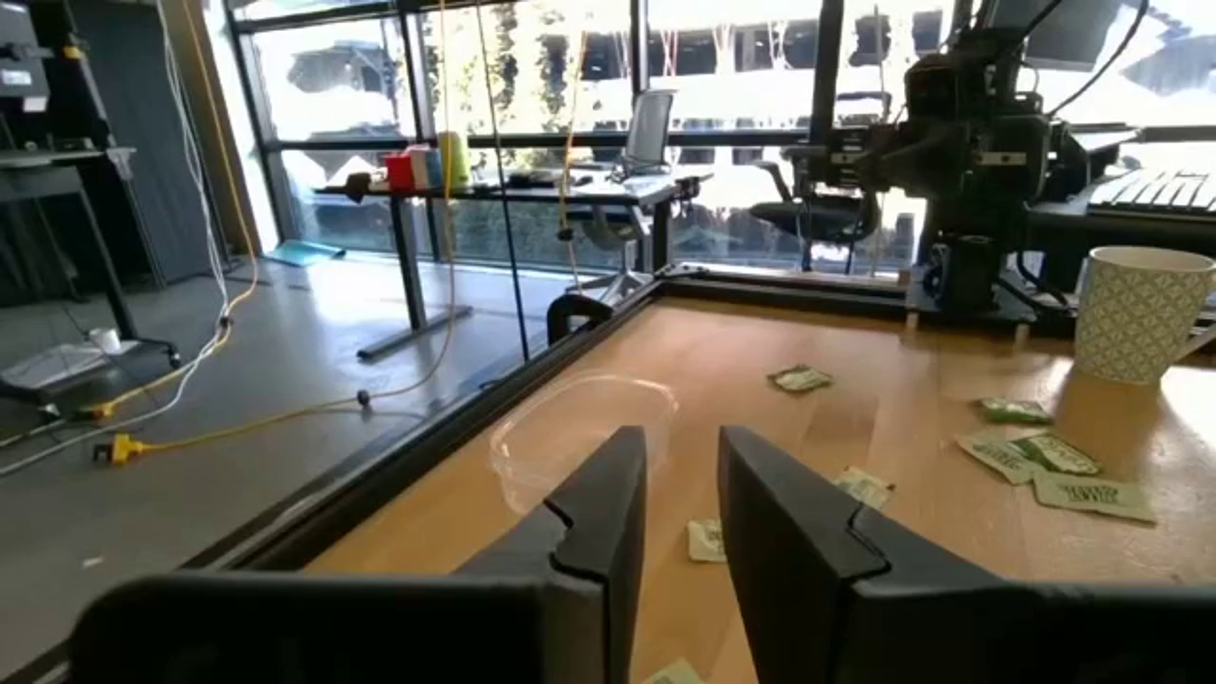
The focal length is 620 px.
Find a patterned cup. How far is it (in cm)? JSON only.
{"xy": [1140, 312], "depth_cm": 51.0}
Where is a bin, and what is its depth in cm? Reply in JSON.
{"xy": [569, 422], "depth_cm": 46.9}
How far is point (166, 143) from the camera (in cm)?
349.8
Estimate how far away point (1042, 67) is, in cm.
108.1
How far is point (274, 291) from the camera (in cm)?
361.5
